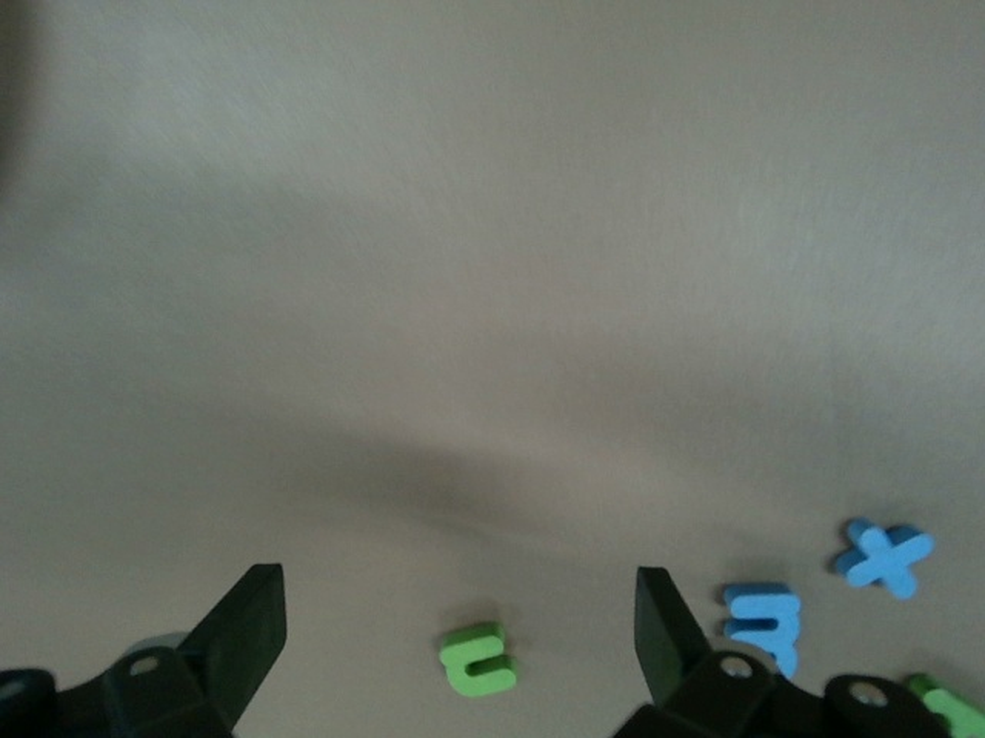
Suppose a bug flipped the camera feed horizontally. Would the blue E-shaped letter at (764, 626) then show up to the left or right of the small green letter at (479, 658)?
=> left
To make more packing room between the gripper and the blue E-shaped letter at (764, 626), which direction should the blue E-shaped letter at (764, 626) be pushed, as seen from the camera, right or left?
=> right
